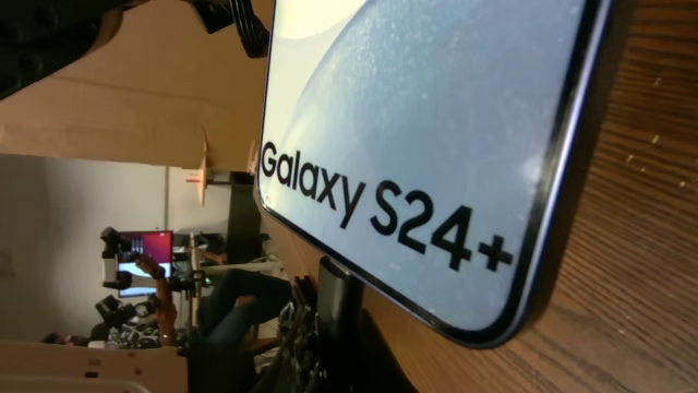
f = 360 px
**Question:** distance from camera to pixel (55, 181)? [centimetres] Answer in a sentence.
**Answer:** The camera is separated from pixel (55, 181) by 328.6 centimetres.

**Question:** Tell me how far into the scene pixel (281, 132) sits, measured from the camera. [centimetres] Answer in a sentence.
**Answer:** The distance from the camera to pixel (281, 132) is 8.8 centimetres.

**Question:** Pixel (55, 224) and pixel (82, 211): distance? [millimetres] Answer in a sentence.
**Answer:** As the crow flies, pixel (55, 224) to pixel (82, 211) is 264 millimetres.

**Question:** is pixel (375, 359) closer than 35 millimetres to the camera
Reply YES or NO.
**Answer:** NO.

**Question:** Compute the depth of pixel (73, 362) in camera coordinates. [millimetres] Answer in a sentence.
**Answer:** Pixel (73, 362) is at a depth of 249 millimetres.

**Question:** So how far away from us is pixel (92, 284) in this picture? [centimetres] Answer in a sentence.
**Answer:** The distance from the camera to pixel (92, 284) is 355.8 centimetres.

